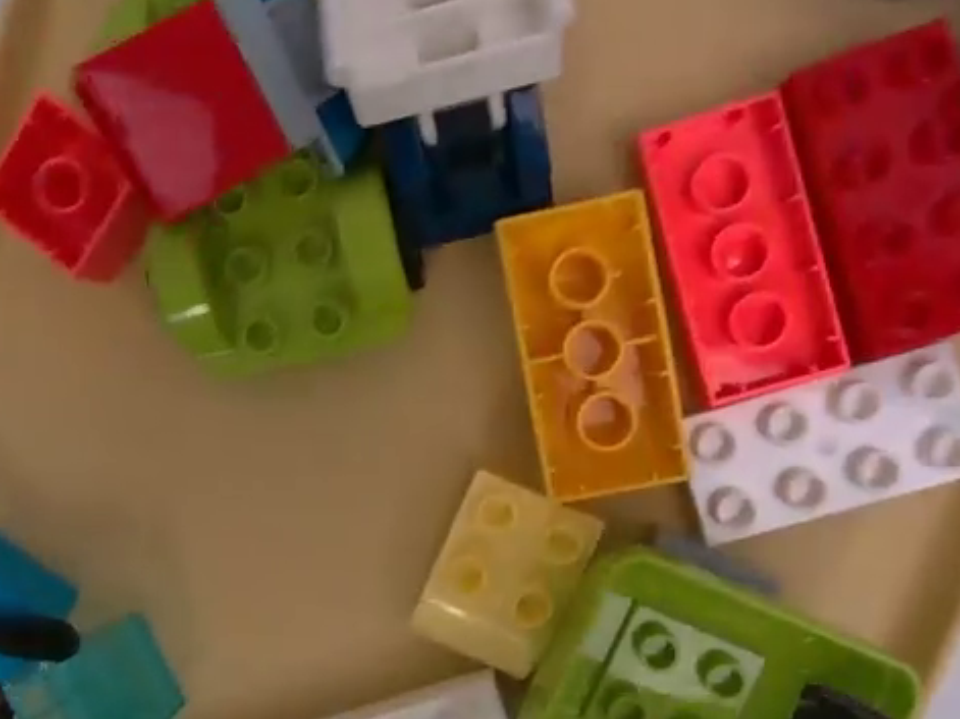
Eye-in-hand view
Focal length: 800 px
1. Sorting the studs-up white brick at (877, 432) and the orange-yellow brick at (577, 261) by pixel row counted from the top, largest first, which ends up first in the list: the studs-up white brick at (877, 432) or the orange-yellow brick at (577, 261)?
the studs-up white brick
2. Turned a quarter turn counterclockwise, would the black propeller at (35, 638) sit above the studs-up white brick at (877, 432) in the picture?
no
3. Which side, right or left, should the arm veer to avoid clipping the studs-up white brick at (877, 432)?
left
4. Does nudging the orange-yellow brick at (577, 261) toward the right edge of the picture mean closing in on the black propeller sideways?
no
